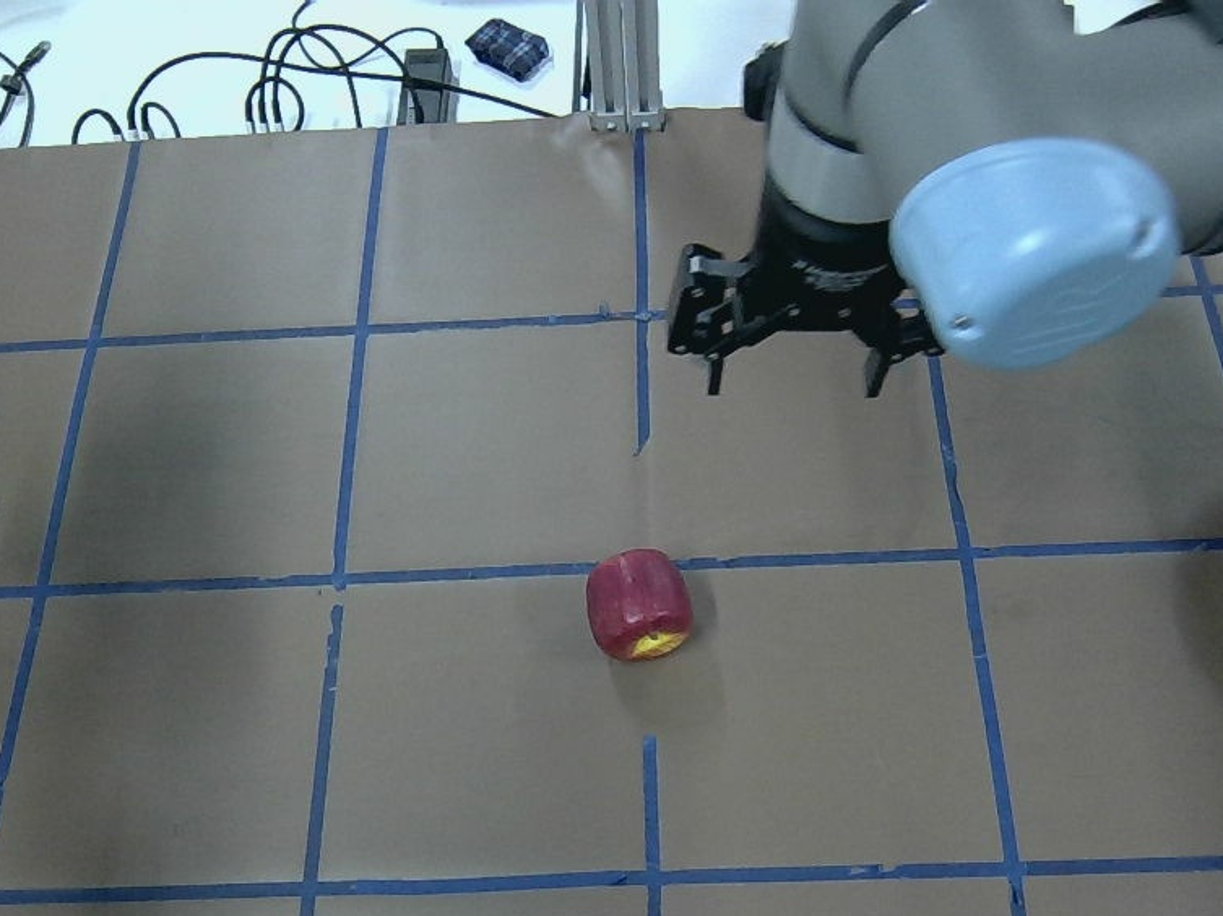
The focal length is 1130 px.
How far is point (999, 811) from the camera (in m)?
0.79
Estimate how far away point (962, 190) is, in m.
0.34
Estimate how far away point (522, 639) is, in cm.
86.4
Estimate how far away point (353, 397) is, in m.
0.96
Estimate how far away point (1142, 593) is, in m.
0.85
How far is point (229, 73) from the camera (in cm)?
123.7
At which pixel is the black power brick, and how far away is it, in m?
(431, 90), 1.177 m
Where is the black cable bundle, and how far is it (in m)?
(332, 59), 1.225 m
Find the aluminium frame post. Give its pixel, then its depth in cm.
(616, 43), 98.0 cm
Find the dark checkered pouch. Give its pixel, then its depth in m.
(520, 54), 1.205 m
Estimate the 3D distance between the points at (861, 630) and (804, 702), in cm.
7.2
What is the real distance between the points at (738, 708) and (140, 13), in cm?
108.1
